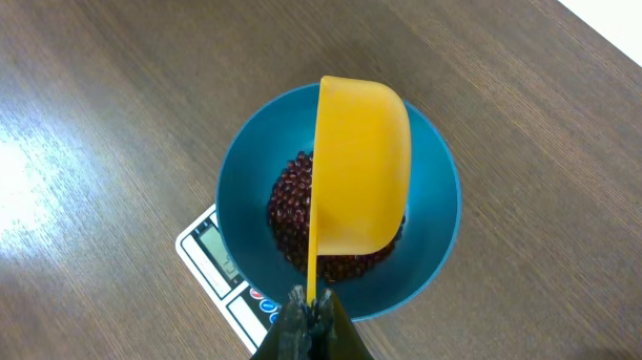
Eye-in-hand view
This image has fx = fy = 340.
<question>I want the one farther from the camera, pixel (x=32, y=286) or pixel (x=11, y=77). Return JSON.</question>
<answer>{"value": "pixel (x=11, y=77)"}</answer>
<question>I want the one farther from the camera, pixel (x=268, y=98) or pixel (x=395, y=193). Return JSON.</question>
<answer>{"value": "pixel (x=268, y=98)"}</answer>
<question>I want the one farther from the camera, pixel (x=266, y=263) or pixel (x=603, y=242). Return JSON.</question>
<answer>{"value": "pixel (x=603, y=242)"}</answer>
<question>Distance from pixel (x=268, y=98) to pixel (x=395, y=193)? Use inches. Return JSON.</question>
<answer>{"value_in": 11.4}</answer>
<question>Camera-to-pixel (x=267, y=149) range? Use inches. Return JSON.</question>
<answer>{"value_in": 11.1}</answer>
